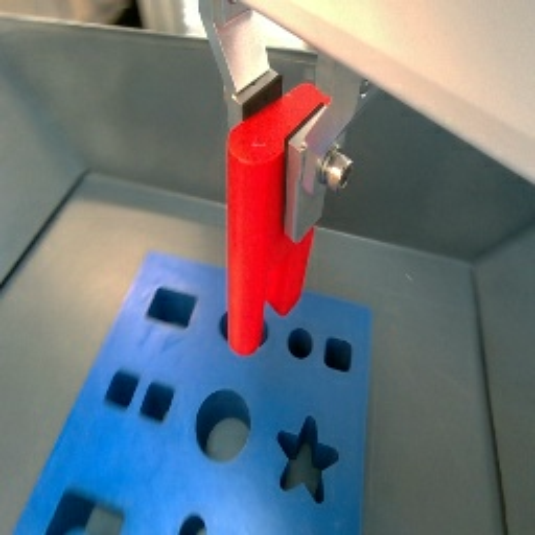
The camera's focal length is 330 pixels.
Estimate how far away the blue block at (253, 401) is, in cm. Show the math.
Physical size ≈ 23.0 cm
Edge pixels: (80, 393), (364, 407)
Apparent size = √((364 − 80)² + (407 − 393)²) = 284 px
Depth = focal length × physical size ÷ apparent size = 330 × 23.0 ÷ 284 = 26.7 cm
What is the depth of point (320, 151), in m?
0.11
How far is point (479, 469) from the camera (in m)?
0.28
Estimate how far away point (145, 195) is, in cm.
46.0
